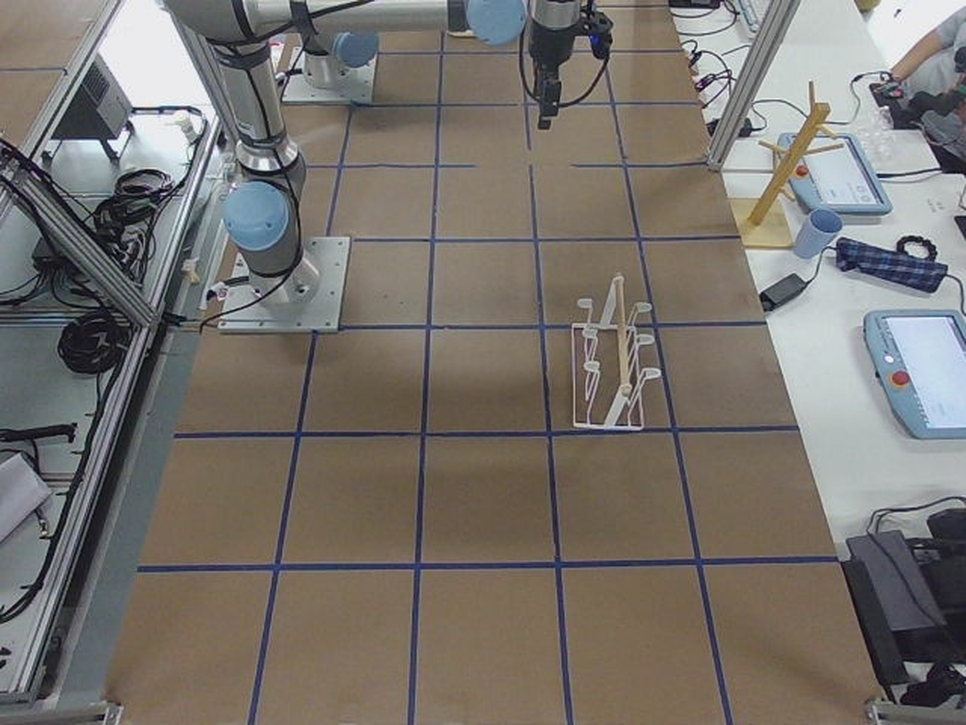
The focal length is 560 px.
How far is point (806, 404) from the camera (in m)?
1.170
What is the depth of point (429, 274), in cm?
124.8
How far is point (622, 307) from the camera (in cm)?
99.1
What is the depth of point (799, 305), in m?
1.297
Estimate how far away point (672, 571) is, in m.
0.936
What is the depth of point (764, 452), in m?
1.037
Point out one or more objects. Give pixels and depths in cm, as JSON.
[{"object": "black power adapter", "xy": [791, 284], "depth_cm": 129.4}, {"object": "blue cup on desk", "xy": [821, 225], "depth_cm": 130.6}, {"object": "wooden mug tree", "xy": [762, 221], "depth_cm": 139.7}, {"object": "white wire cup rack", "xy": [609, 378], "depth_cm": 110.9}, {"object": "blue plaid pouch", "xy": [913, 263], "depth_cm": 129.6}]
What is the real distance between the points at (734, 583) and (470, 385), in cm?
57.6
